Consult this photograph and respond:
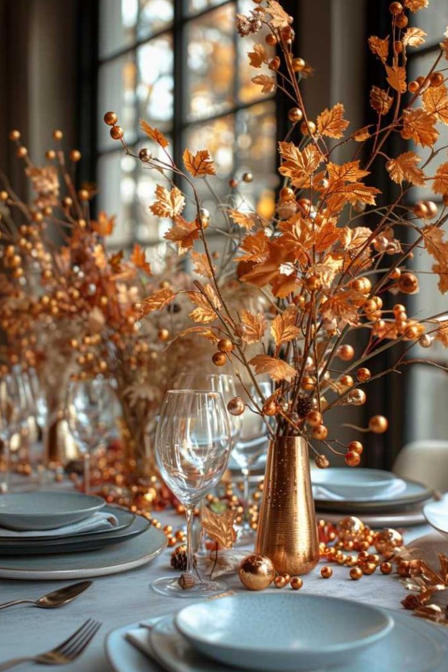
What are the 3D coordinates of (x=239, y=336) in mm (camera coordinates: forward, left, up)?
(886, -16, -1)

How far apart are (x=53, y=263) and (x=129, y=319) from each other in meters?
0.28

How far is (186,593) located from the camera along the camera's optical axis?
0.84 meters

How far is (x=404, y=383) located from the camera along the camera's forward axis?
237 cm

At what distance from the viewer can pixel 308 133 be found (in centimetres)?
87

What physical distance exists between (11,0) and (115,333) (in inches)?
139

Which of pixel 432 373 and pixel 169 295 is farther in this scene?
pixel 432 373

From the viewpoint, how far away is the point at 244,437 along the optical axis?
113cm

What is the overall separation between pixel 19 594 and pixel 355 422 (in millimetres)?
1736

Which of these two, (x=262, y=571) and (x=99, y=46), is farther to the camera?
(x=99, y=46)

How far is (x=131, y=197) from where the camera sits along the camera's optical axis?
3878 mm

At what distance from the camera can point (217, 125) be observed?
10.5 ft

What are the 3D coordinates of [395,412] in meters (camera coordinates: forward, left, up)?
(2.40, -0.49, -0.22)

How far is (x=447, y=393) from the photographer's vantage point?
229 centimetres

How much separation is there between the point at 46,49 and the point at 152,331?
319cm

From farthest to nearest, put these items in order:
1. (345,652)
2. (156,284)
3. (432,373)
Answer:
1. (432,373)
2. (156,284)
3. (345,652)

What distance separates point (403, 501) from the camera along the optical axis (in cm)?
121

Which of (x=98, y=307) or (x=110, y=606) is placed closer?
(x=110, y=606)

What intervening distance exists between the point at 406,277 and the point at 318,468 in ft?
2.40

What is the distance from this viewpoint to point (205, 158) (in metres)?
0.81

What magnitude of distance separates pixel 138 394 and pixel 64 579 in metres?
0.57

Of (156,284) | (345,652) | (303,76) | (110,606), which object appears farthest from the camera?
(156,284)

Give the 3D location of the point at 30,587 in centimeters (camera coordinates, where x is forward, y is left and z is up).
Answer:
(85, 20, -26)
